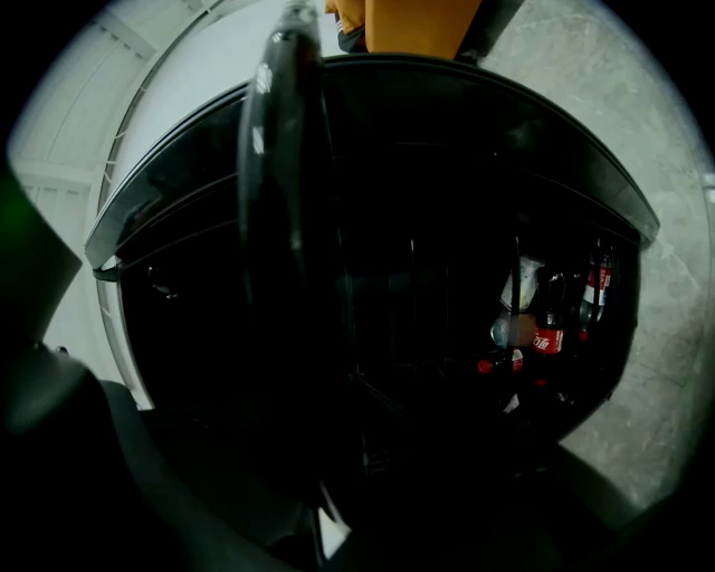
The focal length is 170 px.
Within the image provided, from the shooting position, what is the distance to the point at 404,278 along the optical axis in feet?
1.25

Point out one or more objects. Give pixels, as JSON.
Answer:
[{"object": "bottles", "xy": [547, 334]}]

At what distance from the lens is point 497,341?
29.0cm
